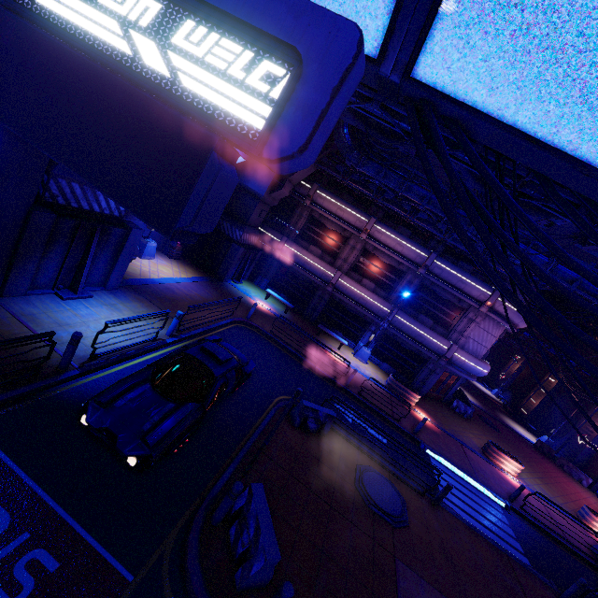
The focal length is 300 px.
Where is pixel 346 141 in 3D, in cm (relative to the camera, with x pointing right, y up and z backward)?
(241, 804, -1527)

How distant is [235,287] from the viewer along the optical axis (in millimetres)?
21500

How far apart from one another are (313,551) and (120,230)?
11.6 m

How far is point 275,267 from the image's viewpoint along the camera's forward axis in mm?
24875

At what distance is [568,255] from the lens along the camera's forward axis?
148 inches

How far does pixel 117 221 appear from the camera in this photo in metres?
11.1

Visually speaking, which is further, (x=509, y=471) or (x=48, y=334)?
(x=509, y=471)

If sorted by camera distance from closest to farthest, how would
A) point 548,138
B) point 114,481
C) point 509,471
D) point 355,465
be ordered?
point 548,138 < point 114,481 < point 355,465 < point 509,471

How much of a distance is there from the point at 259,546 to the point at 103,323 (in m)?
8.20

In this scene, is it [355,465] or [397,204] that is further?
[397,204]

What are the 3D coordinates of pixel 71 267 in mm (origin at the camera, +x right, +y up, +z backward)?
(-7639, 1051, -10039)

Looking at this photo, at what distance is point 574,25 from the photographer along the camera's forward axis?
2.86 m

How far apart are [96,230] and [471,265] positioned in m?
22.5

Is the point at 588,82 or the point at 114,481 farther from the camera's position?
the point at 114,481

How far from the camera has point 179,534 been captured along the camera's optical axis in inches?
233

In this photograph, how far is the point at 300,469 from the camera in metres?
9.05

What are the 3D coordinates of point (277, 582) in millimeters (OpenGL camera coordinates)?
(-437, -5639, -5945)

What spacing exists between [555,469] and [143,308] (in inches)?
1358

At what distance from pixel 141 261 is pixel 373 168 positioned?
43.4 feet

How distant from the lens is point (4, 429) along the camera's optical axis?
5.88 m

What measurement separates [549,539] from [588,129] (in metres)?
19.5

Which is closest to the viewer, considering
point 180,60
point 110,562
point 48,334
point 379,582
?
point 180,60

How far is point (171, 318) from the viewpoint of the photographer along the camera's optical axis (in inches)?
502
